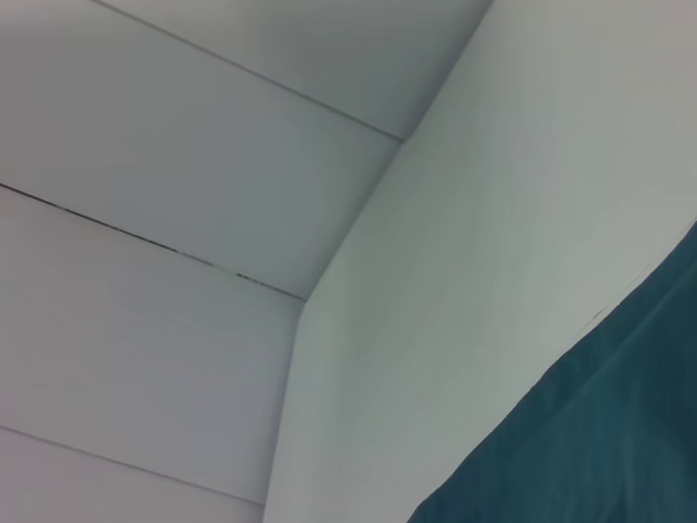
Is it the point at <48, 411> or the point at <624, 64> that's farther from the camera? Answer in a sentence.
The point at <48, 411>, it's more distant.
Please give distance of the point at <624, 64> from the point at <16, 246>. Answer in a sentence.
I'd say 91.8cm.
The point at <16, 246> and the point at <347, 360>: which is further from the camera? Answer in a sentence.
The point at <16, 246> is further.
Which is the far one, the point at <396, 100> or the point at <337, 463>? Tell me briefly.
The point at <396, 100>, by depth.
